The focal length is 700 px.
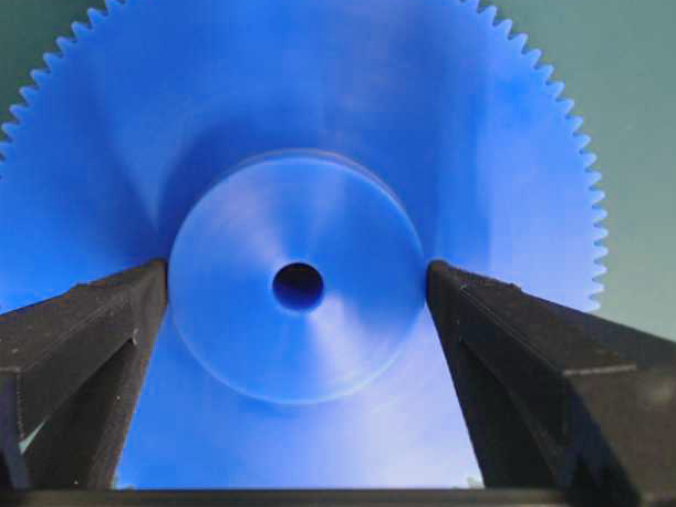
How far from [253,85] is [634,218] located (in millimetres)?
104

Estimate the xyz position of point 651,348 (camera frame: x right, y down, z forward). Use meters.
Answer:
(0.046, 0.014, 0.105)

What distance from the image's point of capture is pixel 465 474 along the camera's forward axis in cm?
19.0

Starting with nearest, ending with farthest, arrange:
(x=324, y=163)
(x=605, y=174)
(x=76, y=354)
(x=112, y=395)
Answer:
(x=76, y=354)
(x=112, y=395)
(x=324, y=163)
(x=605, y=174)

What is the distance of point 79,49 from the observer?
0.519ft

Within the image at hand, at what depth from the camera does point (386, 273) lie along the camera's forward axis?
16.7 centimetres

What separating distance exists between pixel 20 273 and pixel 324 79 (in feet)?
0.29

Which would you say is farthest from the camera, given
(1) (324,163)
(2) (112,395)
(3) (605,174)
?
(3) (605,174)

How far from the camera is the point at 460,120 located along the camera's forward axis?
6.59 inches

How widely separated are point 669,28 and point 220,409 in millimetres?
148

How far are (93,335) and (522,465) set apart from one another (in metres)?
0.08

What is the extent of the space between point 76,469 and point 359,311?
0.07 meters

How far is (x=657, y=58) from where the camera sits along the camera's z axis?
0.579 feet

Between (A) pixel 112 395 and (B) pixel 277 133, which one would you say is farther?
(B) pixel 277 133

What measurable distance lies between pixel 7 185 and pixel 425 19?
4.15 inches

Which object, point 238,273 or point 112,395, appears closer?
point 112,395

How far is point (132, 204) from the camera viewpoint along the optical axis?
0.17m

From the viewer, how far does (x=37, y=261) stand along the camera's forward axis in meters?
0.17

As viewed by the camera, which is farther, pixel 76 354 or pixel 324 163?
pixel 324 163

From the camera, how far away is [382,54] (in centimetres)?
16.3

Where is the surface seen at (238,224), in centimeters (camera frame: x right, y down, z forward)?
(-2.3, -0.7, 16.2)

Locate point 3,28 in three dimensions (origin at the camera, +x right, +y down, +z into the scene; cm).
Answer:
(-8.0, -5.4, 16.5)

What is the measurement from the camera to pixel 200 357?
0.17 m
